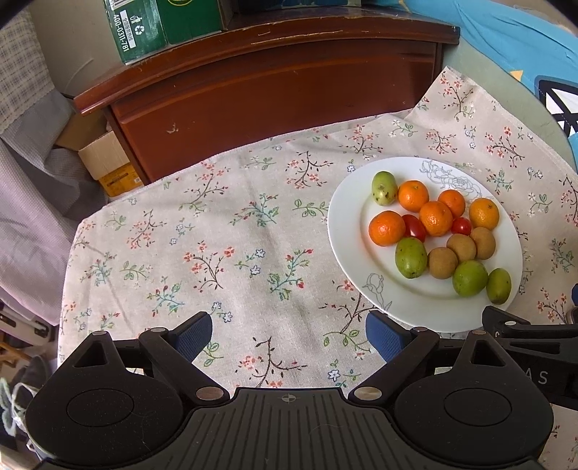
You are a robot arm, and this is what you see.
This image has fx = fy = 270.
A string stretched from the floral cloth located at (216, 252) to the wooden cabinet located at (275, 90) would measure 20.1 centimeters.
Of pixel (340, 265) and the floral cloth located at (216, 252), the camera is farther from the floral cloth located at (216, 252).
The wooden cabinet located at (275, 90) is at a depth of 28.0 centimeters.
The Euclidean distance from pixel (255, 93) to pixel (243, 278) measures 21.2 centimeters.
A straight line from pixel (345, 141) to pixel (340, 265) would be 19.8 centimeters long.
